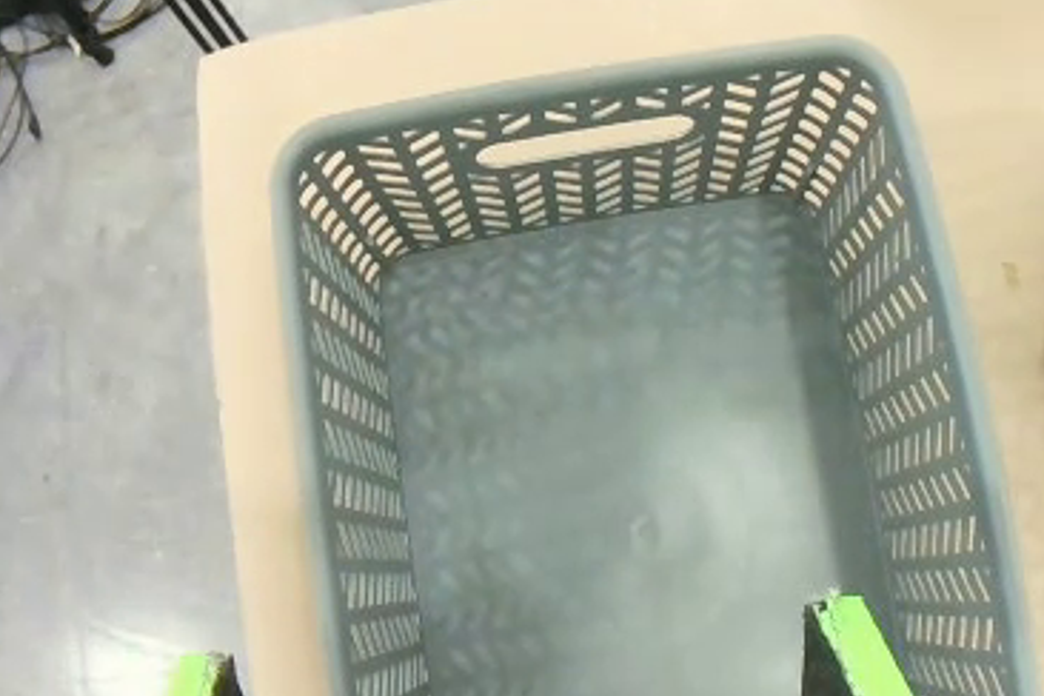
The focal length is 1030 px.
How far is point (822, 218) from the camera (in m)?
0.448
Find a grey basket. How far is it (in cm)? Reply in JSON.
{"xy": [637, 386], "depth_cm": 44.5}
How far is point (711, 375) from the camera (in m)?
0.444
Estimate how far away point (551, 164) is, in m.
0.404
